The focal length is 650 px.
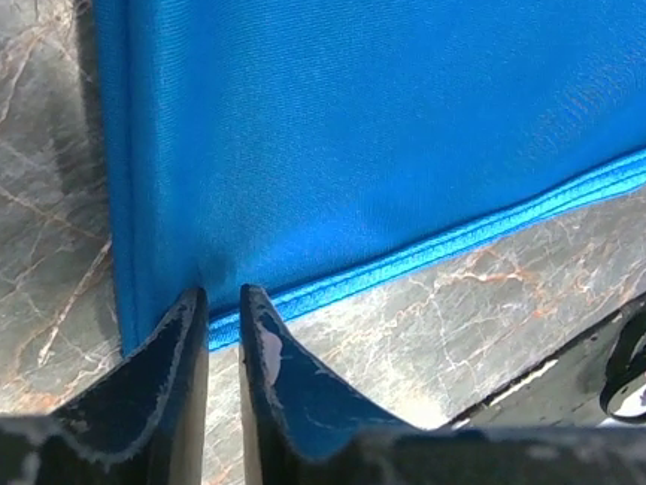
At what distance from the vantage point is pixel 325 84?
0.139m

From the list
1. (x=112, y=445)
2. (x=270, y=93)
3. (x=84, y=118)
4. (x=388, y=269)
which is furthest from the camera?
(x=388, y=269)

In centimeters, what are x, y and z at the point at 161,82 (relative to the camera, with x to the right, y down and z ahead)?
(-2.9, -2.8, 11.0)

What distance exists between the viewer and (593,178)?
0.774ft

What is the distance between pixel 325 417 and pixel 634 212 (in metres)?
0.239

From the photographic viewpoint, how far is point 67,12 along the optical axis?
0.314 ft

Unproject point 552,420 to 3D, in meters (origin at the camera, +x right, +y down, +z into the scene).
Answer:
(0.121, 0.095, 0.372)

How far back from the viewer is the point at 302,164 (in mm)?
148

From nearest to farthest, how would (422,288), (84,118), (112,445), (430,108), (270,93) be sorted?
(112,445) < (84,118) < (270,93) < (430,108) < (422,288)

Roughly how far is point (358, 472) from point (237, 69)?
0.331 feet

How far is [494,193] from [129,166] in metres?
0.124

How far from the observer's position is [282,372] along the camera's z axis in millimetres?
93

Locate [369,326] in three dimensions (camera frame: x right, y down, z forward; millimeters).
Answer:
(13, 26, 205)

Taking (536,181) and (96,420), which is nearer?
(96,420)

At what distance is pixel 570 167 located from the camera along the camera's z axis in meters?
0.225

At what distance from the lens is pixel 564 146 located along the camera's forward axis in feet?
0.705

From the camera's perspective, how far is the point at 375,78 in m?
0.147

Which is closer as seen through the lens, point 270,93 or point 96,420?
point 96,420

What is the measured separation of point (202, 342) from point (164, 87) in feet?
0.150

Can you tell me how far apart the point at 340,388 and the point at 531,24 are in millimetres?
122

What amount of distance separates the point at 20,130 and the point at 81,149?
0.039 feet

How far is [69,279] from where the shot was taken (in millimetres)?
125

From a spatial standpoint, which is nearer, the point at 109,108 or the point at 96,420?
the point at 96,420
